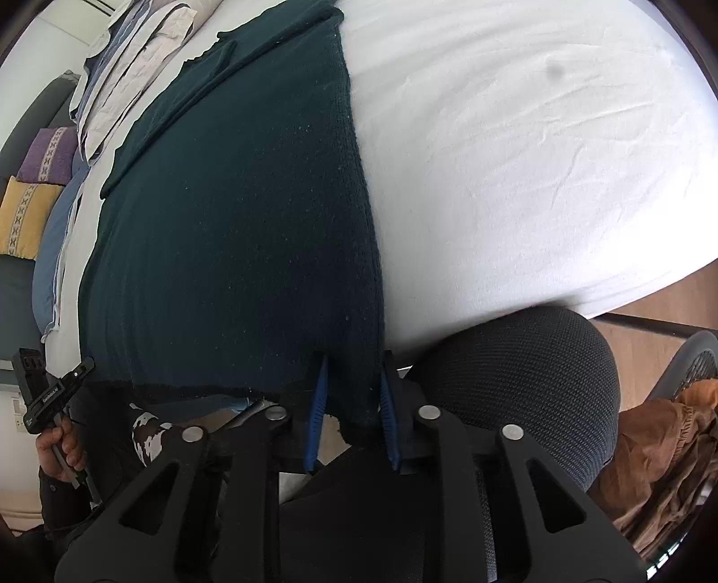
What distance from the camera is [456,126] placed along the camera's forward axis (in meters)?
0.11

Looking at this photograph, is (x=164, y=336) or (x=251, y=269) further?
(x=164, y=336)

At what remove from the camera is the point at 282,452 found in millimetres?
64

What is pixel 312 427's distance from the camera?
0.07 m

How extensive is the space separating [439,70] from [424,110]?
1.48 inches

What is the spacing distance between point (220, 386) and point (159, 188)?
8.33 inches

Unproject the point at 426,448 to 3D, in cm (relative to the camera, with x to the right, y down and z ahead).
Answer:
(2.1, 4.4, 6.6)

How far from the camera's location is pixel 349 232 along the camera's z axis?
120 millimetres

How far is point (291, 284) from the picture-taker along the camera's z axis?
0.13m

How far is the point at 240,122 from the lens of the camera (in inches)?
6.88

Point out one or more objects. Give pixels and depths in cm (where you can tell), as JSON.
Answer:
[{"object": "brown cloth", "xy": [663, 448]}, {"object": "garment", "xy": [234, 224], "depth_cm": 15.1}]

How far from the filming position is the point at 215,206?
0.532 feet

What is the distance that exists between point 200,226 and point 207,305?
0.186 ft

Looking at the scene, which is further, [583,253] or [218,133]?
[218,133]

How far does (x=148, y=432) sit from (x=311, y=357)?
36.9 centimetres

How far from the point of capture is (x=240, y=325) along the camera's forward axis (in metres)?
0.14

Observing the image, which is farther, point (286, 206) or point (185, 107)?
point (185, 107)

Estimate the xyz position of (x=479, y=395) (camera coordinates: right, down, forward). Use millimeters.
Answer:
(49, 41, 93)
